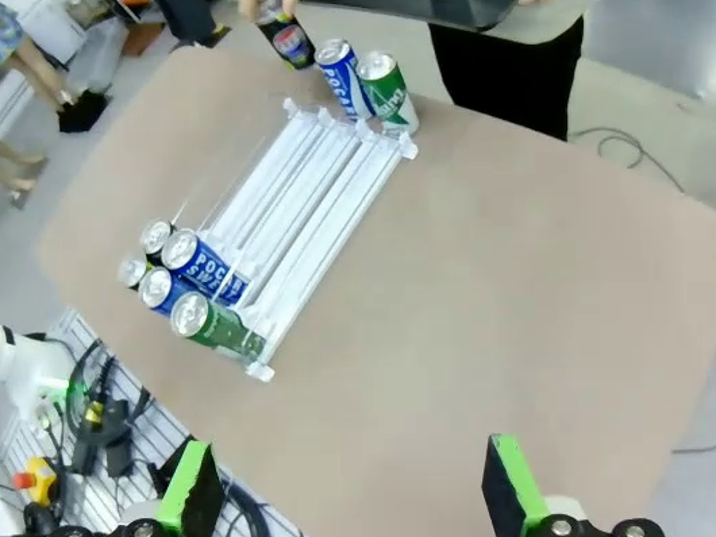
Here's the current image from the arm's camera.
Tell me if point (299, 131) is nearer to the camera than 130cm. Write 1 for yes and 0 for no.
1
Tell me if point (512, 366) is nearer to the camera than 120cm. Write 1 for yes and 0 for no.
1
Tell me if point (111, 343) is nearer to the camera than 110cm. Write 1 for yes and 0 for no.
1
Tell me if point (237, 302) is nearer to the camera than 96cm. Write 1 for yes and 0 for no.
1
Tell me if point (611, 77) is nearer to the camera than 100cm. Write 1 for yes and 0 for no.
0
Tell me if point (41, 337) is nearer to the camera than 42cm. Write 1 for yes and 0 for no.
0
